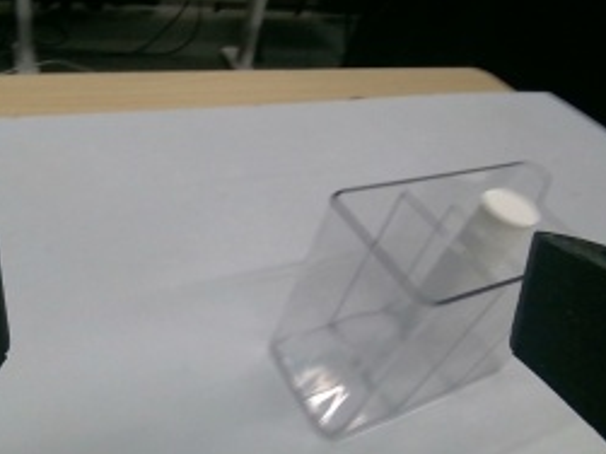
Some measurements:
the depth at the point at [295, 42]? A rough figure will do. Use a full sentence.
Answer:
The distance between the lens and the point at [295, 42] is 90 inches.
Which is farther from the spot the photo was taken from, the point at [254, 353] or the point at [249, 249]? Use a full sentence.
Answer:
Out of the point at [254, 353] and the point at [249, 249], the one further from the camera is the point at [249, 249].
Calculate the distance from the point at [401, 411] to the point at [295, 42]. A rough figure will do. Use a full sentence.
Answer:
In the real scene, the point at [401, 411] and the point at [295, 42] are separated by 87 inches, point to point.
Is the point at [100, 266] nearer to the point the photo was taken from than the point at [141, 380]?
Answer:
No.
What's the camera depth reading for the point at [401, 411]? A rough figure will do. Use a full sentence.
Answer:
Along the camera's viewing axis, the point at [401, 411] is 11 inches out.
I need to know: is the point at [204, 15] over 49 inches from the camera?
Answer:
Yes.
